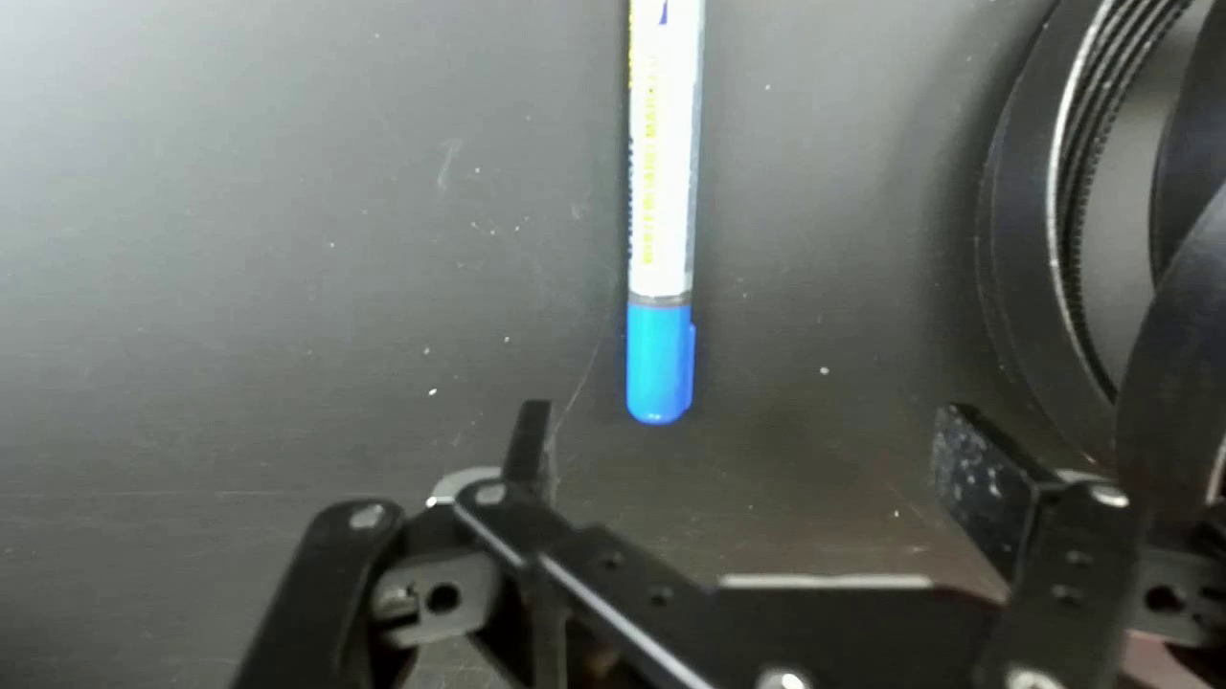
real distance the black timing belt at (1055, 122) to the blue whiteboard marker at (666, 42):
9 cm
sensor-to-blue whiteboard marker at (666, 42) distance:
17 cm
